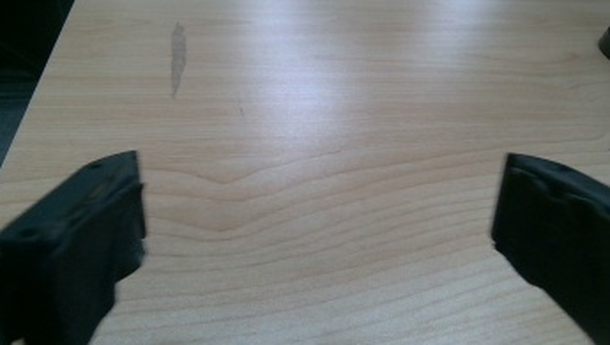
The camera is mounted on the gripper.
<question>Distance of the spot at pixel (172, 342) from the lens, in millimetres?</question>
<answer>114 millimetres</answer>
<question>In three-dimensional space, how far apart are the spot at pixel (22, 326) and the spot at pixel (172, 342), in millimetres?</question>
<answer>60 millimetres</answer>
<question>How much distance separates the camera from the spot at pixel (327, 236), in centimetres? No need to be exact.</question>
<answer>15 centimetres</answer>
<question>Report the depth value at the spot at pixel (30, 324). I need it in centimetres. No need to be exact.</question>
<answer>6 centimetres</answer>
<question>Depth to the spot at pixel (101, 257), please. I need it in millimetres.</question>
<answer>69 millimetres</answer>
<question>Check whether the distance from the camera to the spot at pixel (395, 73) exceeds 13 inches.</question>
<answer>no</answer>
